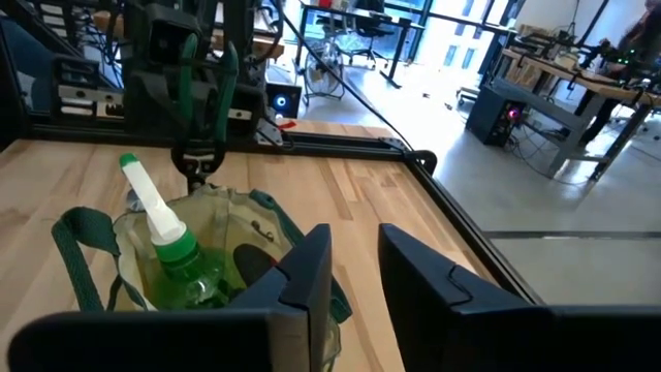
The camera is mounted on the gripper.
### State the distance between the gripper fingertips and the gardening bag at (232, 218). Measure in cm. Leave out the unit.
20.6

